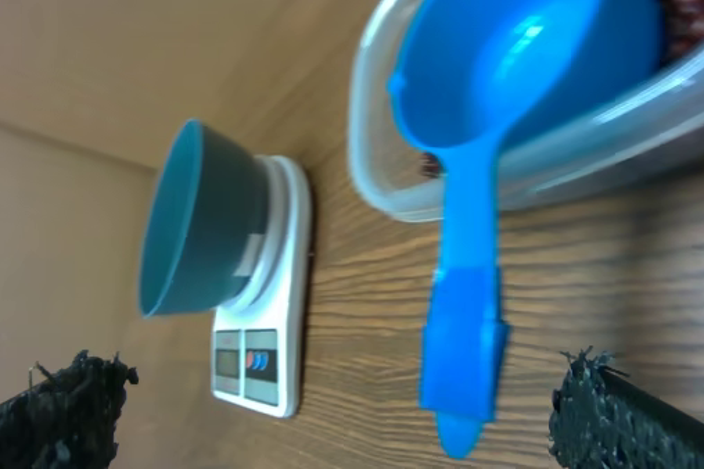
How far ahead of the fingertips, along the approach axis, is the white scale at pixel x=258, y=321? 0.226 m
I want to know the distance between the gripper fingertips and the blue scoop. 0.155 m
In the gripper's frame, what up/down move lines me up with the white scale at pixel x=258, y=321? down: 0.158 m
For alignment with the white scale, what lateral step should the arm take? left: 0.072 m
